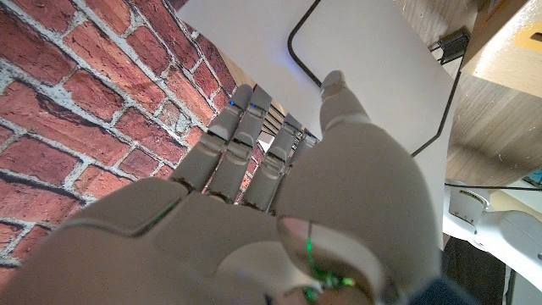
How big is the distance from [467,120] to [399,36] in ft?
0.780

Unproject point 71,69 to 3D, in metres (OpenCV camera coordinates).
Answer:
(-0.358, -0.147, 0.335)

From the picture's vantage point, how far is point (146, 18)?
0.400m

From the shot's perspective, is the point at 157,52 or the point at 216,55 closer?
the point at 157,52

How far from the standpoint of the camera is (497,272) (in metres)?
1.507

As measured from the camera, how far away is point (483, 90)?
0.928 feet

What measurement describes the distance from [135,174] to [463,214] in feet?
2.245

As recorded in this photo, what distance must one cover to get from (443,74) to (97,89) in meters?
0.575

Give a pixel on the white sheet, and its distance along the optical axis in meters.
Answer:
(382,76), 0.192 meters

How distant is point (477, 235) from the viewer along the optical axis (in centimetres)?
31.6

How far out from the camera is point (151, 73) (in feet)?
1.426

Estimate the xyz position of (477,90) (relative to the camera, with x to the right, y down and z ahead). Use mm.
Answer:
(308, -97, 288)

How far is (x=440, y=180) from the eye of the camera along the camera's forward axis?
203 mm

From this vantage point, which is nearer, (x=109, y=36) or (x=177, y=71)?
(x=109, y=36)

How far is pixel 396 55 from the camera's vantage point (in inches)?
8.18

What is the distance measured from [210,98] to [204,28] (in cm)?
49.8

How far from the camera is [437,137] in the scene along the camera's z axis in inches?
8.17

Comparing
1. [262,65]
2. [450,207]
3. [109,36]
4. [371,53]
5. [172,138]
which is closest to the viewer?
[262,65]
